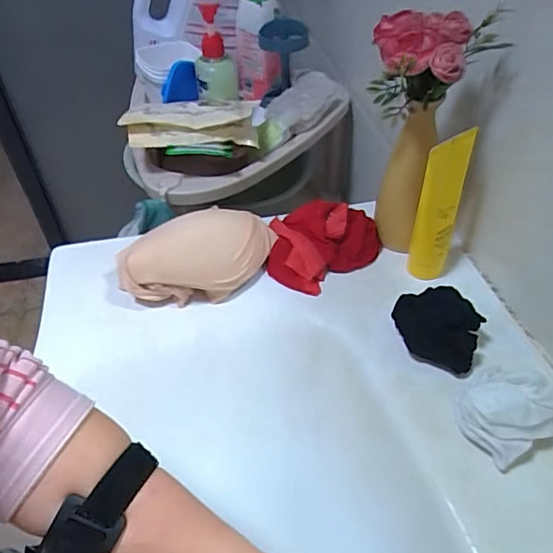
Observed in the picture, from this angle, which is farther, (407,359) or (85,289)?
(85,289)

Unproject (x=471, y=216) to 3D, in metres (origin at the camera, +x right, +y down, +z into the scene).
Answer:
(0.210, -0.064, 0.533)

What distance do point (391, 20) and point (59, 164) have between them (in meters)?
1.405

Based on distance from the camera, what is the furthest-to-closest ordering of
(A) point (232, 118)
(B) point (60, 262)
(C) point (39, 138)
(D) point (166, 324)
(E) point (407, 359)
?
(C) point (39, 138), (A) point (232, 118), (B) point (60, 262), (D) point (166, 324), (E) point (407, 359)

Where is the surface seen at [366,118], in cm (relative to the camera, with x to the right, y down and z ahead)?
(15.1, -26.4, 84.1)

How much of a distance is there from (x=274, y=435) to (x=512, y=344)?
242 millimetres

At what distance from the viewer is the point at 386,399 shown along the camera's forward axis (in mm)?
438

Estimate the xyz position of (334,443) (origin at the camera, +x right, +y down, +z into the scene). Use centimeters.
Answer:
(5.4, 15.4, 45.3)

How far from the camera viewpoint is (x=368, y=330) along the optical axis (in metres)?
0.484

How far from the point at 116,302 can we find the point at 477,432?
36.0 cm

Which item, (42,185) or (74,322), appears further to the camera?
(42,185)

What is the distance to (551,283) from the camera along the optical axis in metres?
0.424

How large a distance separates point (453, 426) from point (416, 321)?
0.095 metres

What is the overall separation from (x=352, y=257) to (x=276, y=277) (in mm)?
84

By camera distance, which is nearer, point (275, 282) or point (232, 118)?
point (275, 282)

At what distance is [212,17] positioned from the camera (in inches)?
27.10

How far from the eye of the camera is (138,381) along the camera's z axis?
1.587 ft

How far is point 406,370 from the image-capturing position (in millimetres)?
447

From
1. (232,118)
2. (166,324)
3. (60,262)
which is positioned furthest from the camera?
(232,118)

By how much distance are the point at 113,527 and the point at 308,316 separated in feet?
0.926

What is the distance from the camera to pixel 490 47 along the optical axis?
0.421m

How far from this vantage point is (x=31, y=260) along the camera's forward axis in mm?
1930

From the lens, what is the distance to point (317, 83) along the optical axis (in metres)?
0.789
